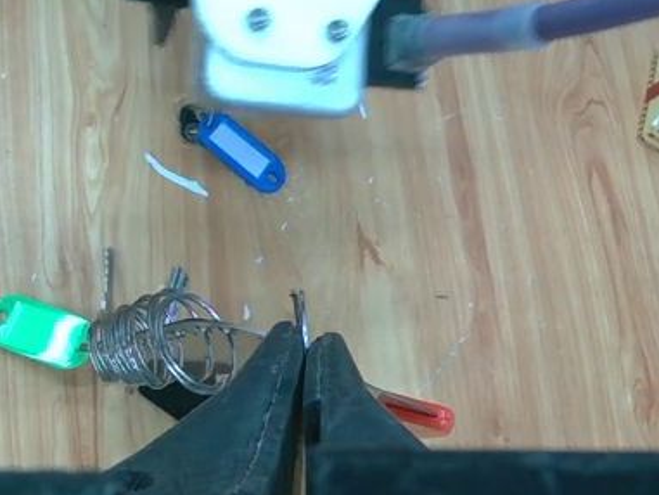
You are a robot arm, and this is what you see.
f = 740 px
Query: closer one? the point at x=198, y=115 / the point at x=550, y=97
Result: The point at x=198, y=115.
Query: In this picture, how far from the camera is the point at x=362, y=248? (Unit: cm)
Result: 37.2cm.
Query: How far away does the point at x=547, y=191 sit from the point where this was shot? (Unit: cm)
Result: 42.3cm.
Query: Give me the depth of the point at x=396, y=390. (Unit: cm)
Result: 36.1cm.
